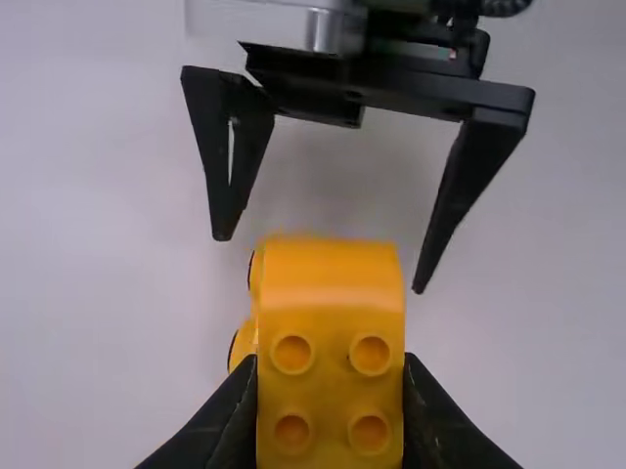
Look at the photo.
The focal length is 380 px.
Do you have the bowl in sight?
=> no
Give me the range from the camera to the yellow block. [cm]
If it isn't there, say 'not visible'.
=> 8.1 centimeters
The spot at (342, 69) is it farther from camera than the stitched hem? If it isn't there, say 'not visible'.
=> not visible
